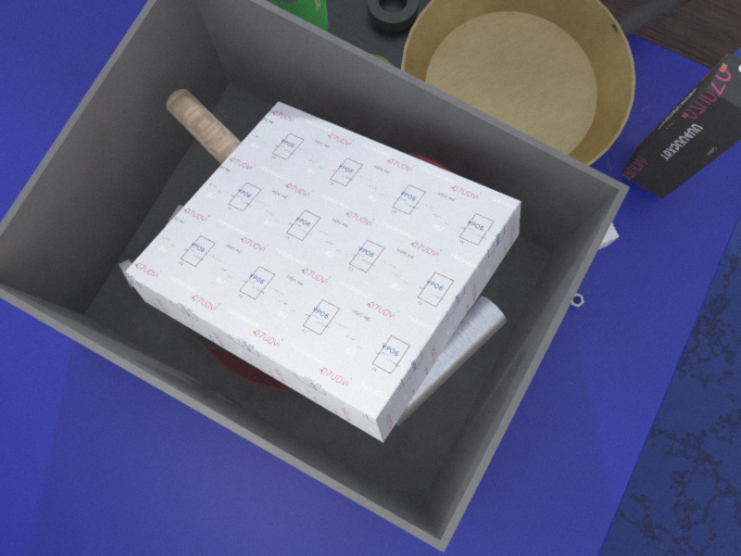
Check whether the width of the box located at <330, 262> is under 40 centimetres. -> Yes.
